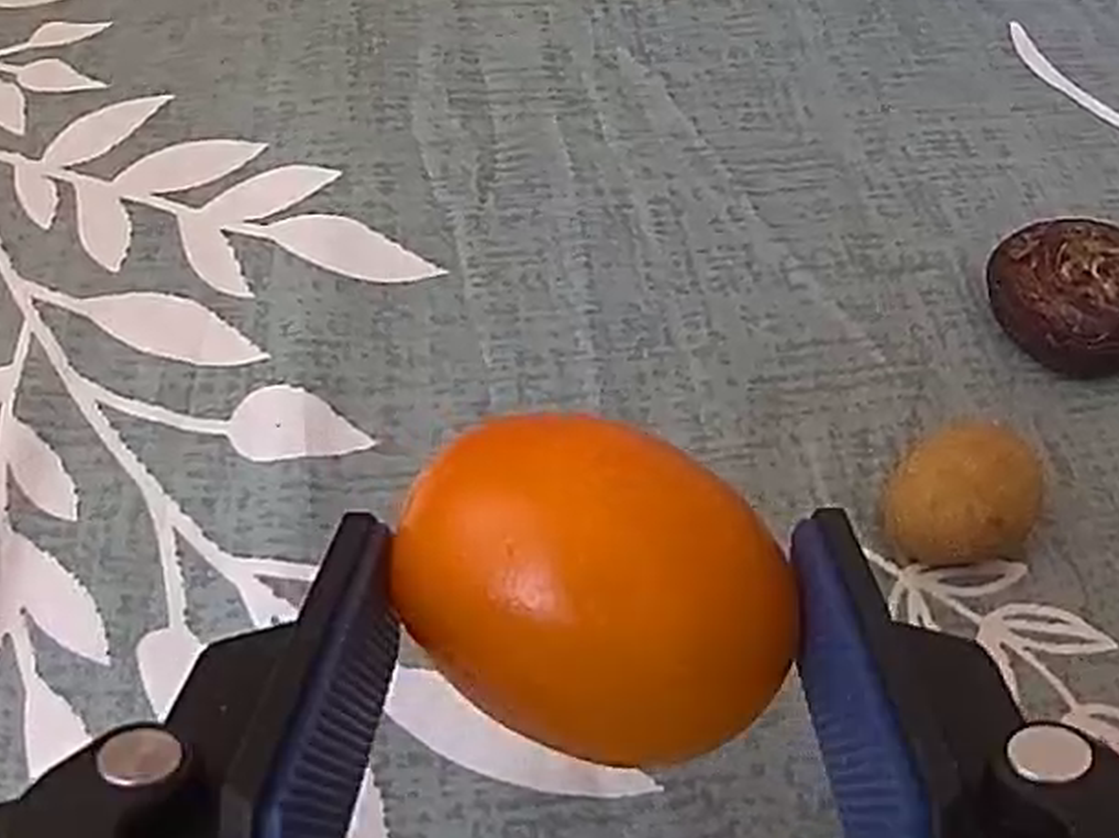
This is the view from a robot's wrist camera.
Coming at the small yellow-brown fruit at [967, 494] from the same side as the orange-yellow fruit at [580, 576]: is that the right or left in the camera image? -> Left.
To bring the small yellow-brown fruit at [967, 494] into the middle of the view after focusing on the orange-yellow fruit at [580, 576], should I tell the operator to pan right or left? -> Right.
With equal real widths, which would appear narrower in the image: the small yellow-brown fruit at [967, 494] or the orange-yellow fruit at [580, 576]? -> The small yellow-brown fruit.
